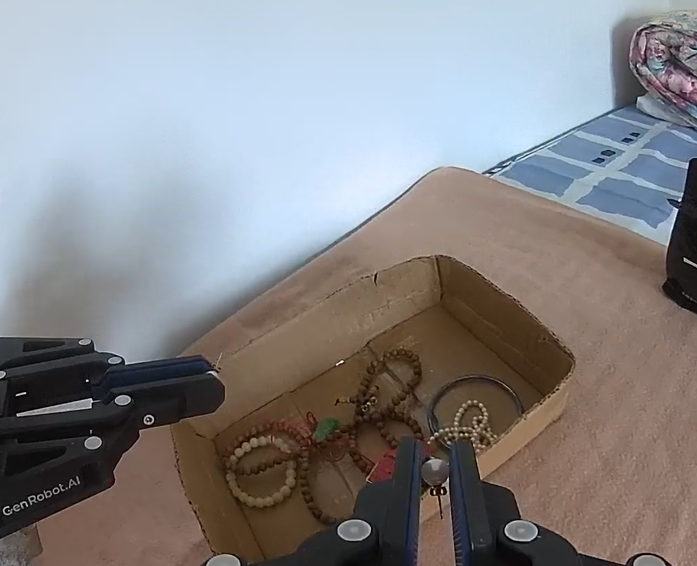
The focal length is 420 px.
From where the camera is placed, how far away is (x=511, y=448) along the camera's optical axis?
24.6 centimetres

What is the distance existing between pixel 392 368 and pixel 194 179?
268 millimetres

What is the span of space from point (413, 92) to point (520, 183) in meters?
0.212

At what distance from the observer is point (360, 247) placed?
1.640 ft

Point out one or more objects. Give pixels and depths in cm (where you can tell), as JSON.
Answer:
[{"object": "white pearl strand", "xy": [465, 421]}, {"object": "blue bangle", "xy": [479, 390]}, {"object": "open cardboard box", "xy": [493, 301], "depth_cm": 31.3}]

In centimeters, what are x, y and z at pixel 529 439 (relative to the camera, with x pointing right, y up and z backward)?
(12.4, -10.7, -25.8)

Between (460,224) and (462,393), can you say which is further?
(460,224)

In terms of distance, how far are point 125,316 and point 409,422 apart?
0.311 metres

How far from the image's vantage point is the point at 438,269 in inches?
14.30

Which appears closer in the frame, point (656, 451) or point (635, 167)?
point (656, 451)

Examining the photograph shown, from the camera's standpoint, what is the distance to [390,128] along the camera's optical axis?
51.6 centimetres

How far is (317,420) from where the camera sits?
320 mm

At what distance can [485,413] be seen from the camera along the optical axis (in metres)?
0.281

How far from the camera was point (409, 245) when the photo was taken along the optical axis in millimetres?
483

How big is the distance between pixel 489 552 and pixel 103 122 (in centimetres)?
41.1

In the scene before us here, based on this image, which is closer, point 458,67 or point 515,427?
point 515,427

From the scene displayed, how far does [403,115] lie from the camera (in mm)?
519

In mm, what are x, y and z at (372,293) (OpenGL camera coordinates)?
(20, -9, -356)
